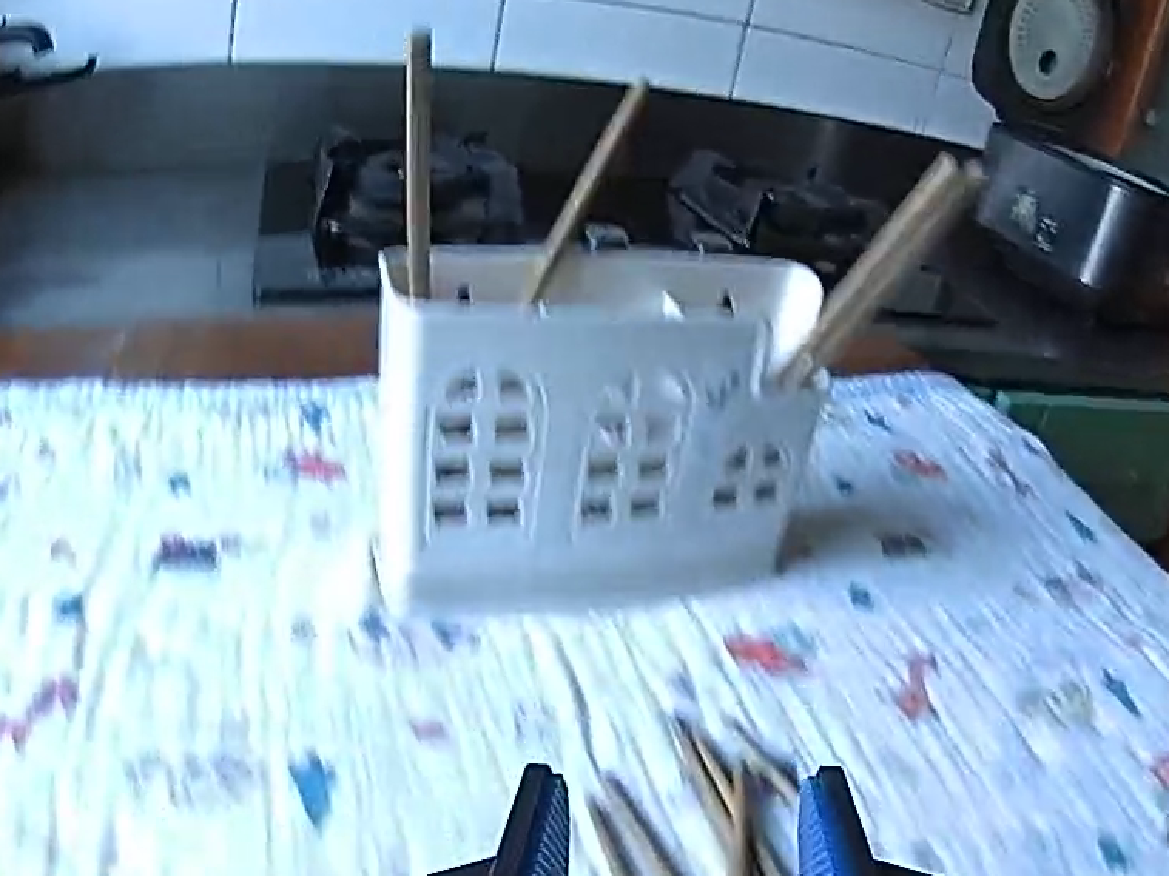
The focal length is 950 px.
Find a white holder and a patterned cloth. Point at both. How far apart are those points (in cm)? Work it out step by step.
White holder: at (599, 424), depth ≈ 37.0 cm
Patterned cloth: at (90, 640), depth ≈ 34.0 cm
Difference in the image plane ≈ 23.1 cm
Depth difference = 37.0 - 34.0 = 3.0 cm
Straight-line distance = sqrt(difference in the image plane^2 + depth difference^2) = sqrt(23.1^2 + 3.0^2) = 23.3 cm
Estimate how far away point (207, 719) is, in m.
0.323
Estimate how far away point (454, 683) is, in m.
0.370
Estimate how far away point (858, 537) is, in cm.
52.0
